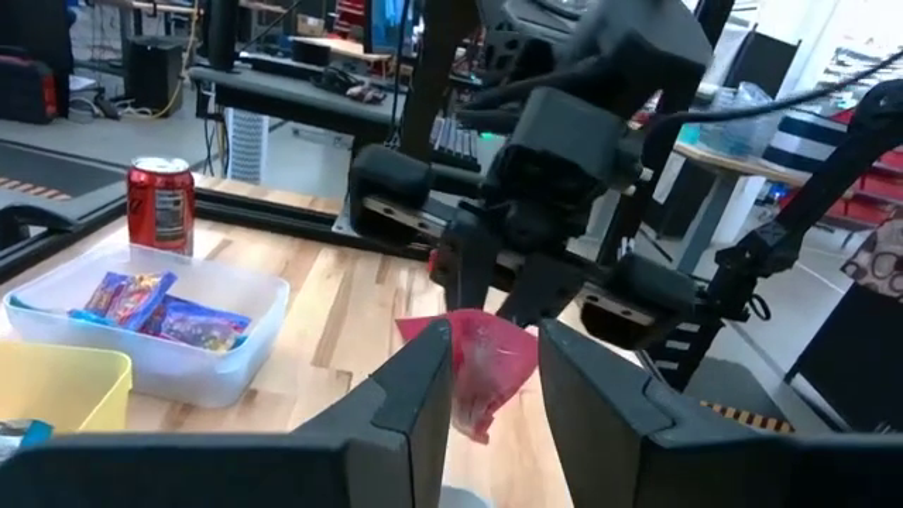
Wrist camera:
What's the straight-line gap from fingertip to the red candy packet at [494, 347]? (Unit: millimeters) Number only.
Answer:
12
